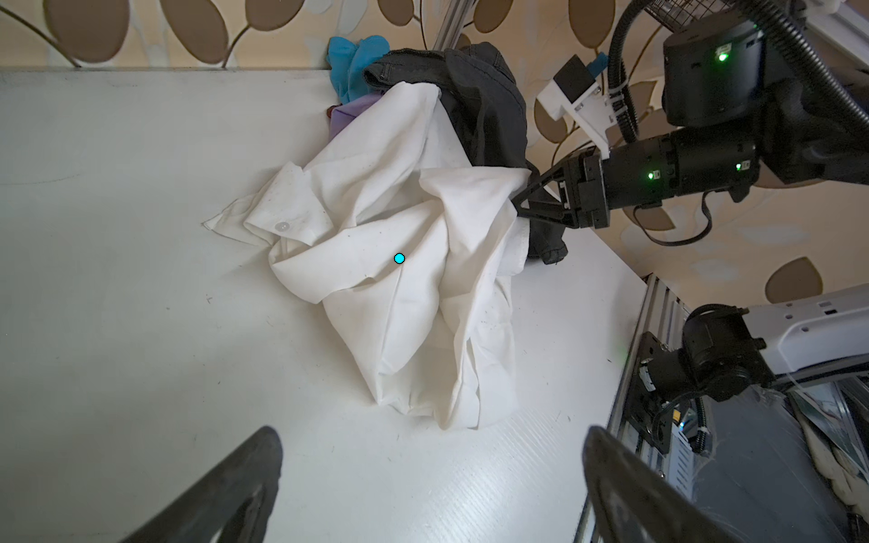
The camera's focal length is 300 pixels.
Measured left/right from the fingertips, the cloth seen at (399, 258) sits 2.8 cm to the left.
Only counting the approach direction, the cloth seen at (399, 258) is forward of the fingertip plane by 19.8 cm.
